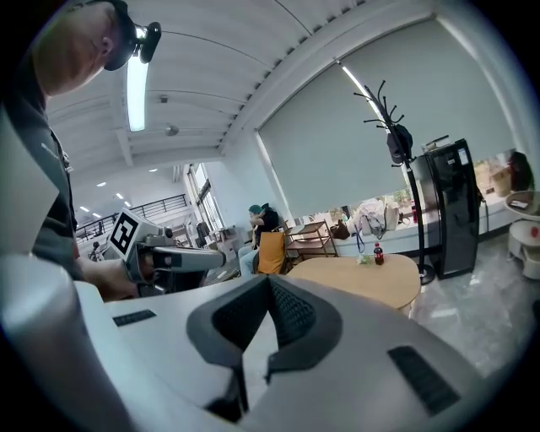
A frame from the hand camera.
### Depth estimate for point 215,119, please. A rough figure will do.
6ft.

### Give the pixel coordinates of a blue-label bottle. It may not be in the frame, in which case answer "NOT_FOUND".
NOT_FOUND

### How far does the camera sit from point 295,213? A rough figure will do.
I'd say 7ft.

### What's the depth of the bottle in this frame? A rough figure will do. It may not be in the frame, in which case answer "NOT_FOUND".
Looks like 2ft.

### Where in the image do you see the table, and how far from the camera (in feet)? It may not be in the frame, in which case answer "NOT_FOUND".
354,277, 2ft

